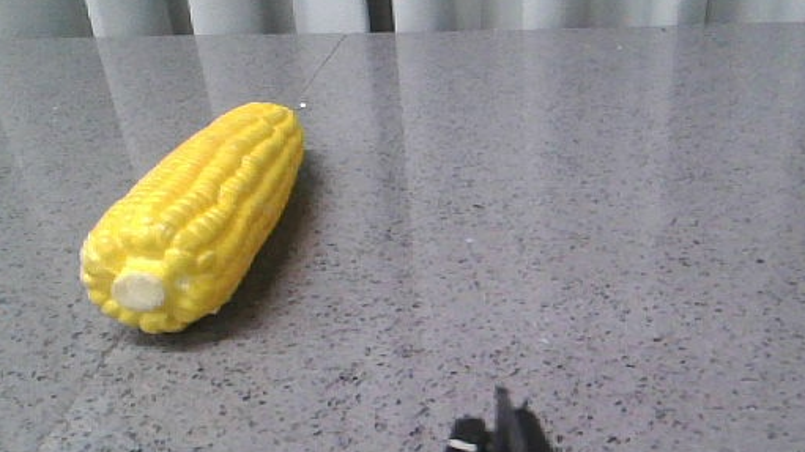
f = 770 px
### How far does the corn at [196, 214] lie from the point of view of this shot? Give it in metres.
The depth is 0.264 metres.

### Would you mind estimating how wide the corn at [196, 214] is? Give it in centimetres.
Probably around 5.2 centimetres.

